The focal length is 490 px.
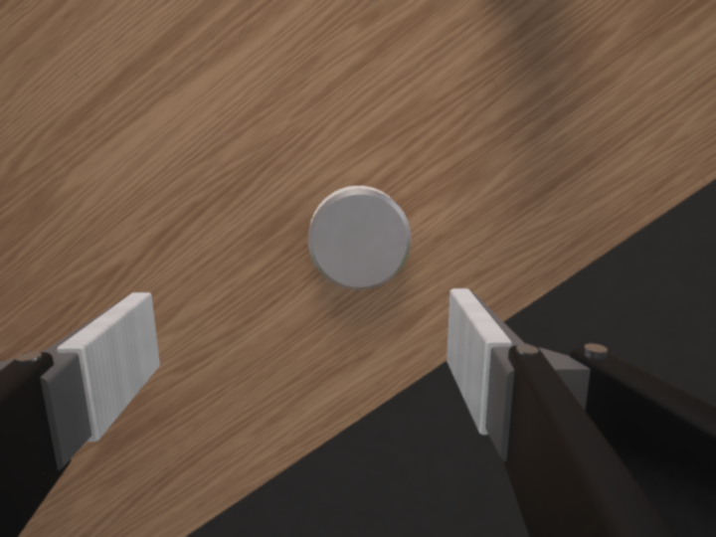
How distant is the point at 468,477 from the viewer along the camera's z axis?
1.33 metres

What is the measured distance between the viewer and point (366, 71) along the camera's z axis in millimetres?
395

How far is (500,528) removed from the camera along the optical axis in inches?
54.44

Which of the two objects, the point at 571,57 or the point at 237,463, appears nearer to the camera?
the point at 571,57

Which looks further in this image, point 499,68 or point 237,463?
point 237,463

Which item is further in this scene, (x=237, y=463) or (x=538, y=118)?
(x=237, y=463)

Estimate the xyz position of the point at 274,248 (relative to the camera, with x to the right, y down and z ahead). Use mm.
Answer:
(-73, -18, 428)

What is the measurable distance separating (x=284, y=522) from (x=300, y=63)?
1.29 meters

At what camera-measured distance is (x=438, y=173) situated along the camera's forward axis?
41.9 cm

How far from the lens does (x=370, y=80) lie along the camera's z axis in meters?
0.40

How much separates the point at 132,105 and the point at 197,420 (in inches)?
11.34

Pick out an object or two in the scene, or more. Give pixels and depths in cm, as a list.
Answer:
- can (359,238): 39.4 cm

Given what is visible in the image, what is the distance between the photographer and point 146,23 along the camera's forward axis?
37.7cm

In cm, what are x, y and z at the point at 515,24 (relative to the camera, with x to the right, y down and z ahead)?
(12.7, -19.7, 39.2)

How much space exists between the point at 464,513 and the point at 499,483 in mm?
132

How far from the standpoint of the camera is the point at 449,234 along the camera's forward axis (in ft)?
1.42

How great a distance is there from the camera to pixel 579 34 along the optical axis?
0.40m

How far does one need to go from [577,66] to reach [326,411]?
0.38 metres
